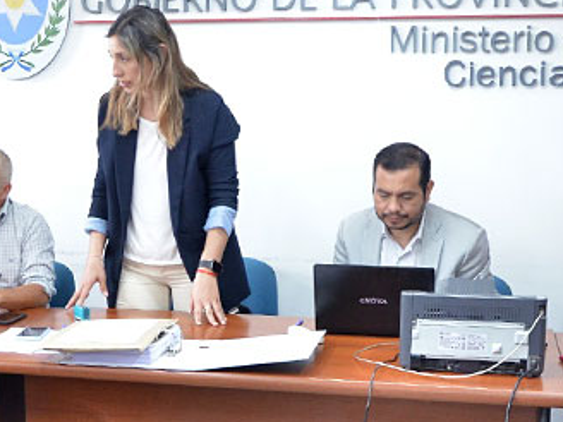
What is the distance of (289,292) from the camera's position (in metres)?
4.15

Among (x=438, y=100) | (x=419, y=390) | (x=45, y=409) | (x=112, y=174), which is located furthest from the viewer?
(x=438, y=100)

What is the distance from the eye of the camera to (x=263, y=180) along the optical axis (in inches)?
163

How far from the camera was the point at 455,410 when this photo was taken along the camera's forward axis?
2335 millimetres

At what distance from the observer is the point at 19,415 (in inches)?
99.1

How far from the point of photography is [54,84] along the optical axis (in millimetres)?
4248

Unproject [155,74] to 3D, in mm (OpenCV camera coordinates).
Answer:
(-393, -424, 2871)

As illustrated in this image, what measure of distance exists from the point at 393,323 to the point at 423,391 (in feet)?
1.44

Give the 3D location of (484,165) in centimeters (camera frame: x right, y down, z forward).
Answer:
(85, -19, 400)

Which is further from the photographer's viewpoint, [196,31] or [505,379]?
[196,31]

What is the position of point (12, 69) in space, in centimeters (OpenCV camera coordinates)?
(-125, -66, 426)

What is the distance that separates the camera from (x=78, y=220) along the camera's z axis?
430 cm

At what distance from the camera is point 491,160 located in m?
3.99

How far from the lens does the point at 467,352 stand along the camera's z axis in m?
2.22

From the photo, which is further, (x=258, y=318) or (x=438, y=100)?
(x=438, y=100)

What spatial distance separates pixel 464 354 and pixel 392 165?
90 centimetres

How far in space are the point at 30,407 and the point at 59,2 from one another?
2.25 meters

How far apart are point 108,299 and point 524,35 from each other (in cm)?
204

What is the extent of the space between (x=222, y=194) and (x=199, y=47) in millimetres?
1400

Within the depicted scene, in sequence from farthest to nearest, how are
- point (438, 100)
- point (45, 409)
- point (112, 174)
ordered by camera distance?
point (438, 100), point (112, 174), point (45, 409)

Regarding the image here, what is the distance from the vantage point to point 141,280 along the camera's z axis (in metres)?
3.06

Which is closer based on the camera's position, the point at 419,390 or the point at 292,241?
the point at 419,390

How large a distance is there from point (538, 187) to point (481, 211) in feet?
0.81
